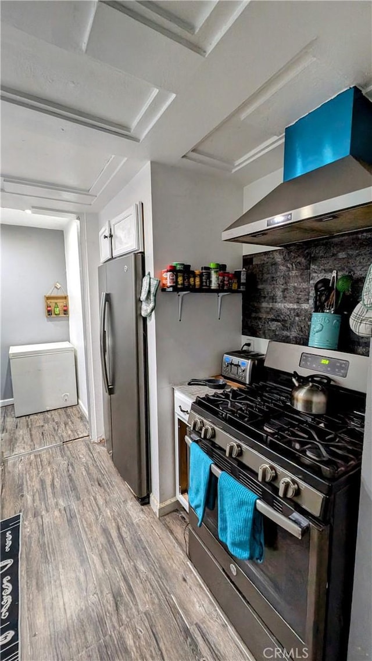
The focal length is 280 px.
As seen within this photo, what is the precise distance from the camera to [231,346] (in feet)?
7.21

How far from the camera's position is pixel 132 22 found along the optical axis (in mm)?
846

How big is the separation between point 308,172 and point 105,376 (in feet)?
6.42

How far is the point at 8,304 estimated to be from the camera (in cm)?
386

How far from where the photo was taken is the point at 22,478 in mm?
2414

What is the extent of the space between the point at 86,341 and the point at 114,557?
1864 millimetres

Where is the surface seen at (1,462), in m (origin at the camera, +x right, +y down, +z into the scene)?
(-1.75, 1.25, 2.64)

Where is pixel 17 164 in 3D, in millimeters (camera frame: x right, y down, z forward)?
(-1100, -1085, 1811)

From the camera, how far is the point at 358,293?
1.45 meters

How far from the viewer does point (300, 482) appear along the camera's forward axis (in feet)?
2.97

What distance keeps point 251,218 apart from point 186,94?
1.91ft

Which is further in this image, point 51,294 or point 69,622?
point 51,294

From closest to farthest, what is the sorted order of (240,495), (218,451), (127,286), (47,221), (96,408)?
(240,495) < (218,451) < (127,286) < (96,408) < (47,221)

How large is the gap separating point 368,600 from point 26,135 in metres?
2.49

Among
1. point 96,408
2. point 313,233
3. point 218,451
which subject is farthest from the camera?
point 96,408

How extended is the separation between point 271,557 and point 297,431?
0.47 metres

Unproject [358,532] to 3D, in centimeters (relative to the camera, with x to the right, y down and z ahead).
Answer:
(58, 68, 94)

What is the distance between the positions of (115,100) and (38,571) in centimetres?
248

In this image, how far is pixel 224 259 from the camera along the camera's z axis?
211 centimetres

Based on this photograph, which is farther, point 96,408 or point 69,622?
point 96,408

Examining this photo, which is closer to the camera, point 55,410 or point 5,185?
point 5,185

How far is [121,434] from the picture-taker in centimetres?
221

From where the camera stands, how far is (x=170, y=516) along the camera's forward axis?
1959mm
